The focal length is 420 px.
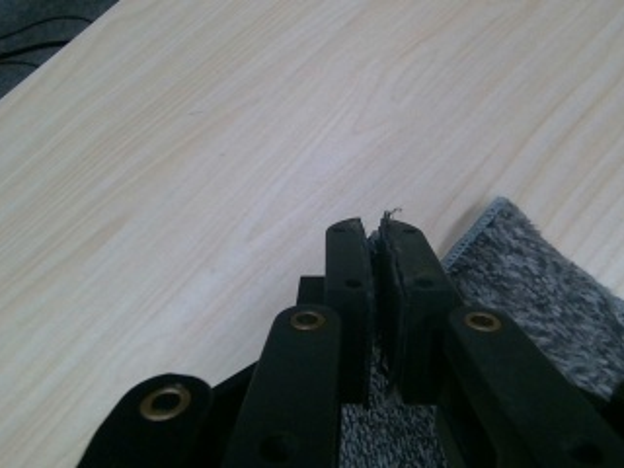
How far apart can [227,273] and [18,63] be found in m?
1.266

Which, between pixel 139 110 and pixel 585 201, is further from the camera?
pixel 139 110

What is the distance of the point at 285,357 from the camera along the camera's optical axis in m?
0.063

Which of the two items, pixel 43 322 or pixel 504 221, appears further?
pixel 43 322

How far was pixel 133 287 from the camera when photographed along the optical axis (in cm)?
20.4

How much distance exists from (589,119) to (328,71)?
13.0cm

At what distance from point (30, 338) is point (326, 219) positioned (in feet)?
0.492

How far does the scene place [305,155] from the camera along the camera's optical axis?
0.689 feet

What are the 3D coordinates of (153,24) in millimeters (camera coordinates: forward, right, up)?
(251, -92, 122)

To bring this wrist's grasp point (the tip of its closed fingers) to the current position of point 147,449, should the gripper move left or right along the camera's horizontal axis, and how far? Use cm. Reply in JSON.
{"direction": "left", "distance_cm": 3.6}

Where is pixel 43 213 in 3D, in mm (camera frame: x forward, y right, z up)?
(224, -137, 11)

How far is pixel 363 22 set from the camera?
0.749ft

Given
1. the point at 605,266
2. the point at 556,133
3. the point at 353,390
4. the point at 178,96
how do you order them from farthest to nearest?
1. the point at 178,96
2. the point at 556,133
3. the point at 605,266
4. the point at 353,390

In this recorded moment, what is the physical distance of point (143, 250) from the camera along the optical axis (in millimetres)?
209

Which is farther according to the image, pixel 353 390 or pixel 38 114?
pixel 38 114

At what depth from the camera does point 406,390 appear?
0.080 m

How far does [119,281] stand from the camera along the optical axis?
206 millimetres

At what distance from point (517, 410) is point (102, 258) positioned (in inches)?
8.05

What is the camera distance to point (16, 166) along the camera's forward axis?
23.6cm

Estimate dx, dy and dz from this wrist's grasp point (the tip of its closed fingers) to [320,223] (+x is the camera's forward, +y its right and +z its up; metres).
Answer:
(0.086, -0.012, 0.013)

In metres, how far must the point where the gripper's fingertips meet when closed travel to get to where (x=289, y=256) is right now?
0.087

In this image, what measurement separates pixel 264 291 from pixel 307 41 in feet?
0.449

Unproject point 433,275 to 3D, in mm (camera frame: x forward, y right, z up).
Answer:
(84, 25, -8)

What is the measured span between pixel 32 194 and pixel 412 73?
20.8cm

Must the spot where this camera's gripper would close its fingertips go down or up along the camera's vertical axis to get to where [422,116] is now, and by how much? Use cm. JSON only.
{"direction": "up", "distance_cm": 6.6}

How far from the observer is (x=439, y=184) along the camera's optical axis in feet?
0.637

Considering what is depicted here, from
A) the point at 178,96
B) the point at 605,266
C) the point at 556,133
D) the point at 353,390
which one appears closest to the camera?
the point at 353,390
